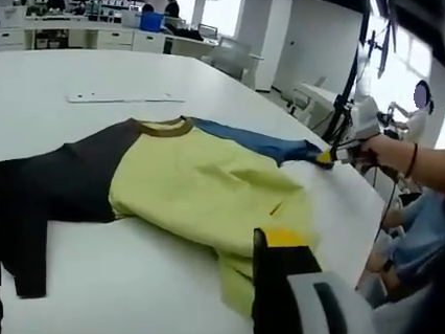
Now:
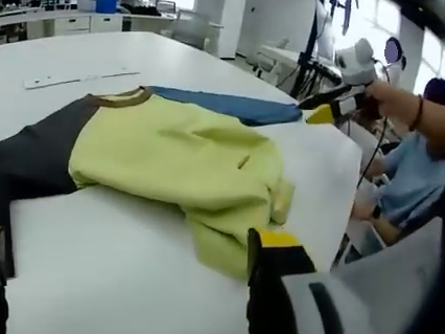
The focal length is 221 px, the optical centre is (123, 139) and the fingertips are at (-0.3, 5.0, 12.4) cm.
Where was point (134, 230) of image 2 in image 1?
[167, 268]
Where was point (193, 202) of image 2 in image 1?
[227, 246]
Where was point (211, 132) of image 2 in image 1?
[248, 174]
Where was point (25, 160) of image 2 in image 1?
[65, 181]
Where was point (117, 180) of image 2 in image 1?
[155, 215]
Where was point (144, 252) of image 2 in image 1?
[172, 291]
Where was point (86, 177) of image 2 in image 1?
[125, 207]
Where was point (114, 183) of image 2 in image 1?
[152, 218]
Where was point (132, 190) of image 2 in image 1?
[169, 227]
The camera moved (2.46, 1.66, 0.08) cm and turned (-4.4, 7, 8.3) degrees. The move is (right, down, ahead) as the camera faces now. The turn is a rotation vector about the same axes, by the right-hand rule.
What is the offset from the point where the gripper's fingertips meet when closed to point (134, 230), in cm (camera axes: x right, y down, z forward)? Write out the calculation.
Match in image 1: (167, 268)
Lens distortion: too large to triangulate
Depth ≈ 19.9 cm
Right of the camera ≈ 1.0 cm
Down from the camera ≈ 8.7 cm
Offset = (right, down, depth) − fingertips = (1.0, 8.7, 19.9) − (-0.3, 5.0, 12.4) = (1.3, 3.7, 7.5) cm
Would the fingertips close on that exact spot? no
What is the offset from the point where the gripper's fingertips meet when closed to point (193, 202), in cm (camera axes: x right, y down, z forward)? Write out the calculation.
Match in image 1: (227, 246)
Lens distortion: too large to triangulate
Depth ≈ 19.7 cm
Right of the camera ≈ 6.7 cm
Down from the camera ≈ 6.0 cm
Offset = (right, down, depth) − fingertips = (6.7, 6.0, 19.7) − (-0.3, 5.0, 12.4) = (7.0, 1.0, 7.3) cm
Would the fingertips close on that exact spot? no
